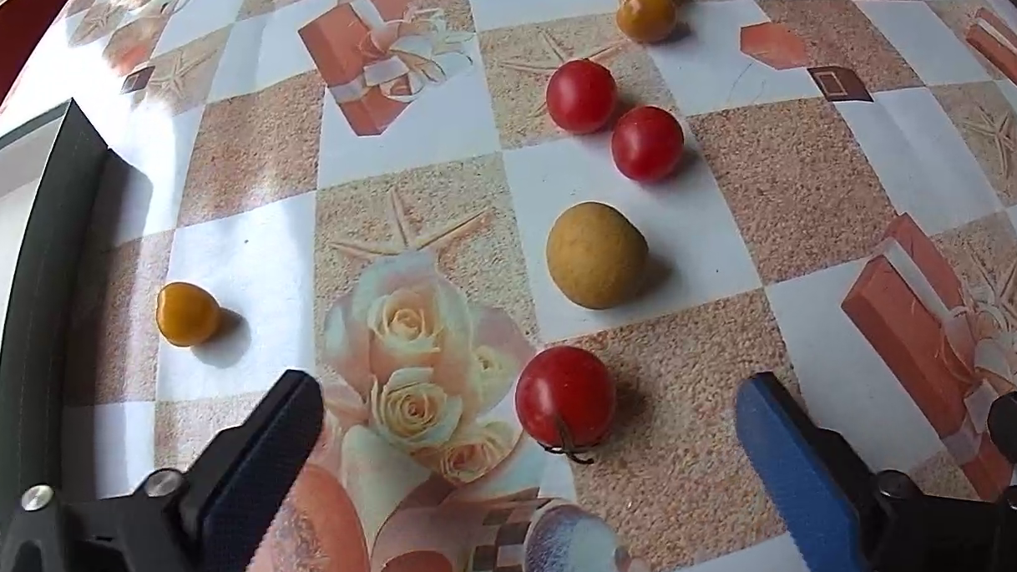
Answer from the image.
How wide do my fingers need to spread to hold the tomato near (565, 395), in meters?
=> 0.023 m
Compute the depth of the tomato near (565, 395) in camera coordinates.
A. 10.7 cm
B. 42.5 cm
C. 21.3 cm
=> A
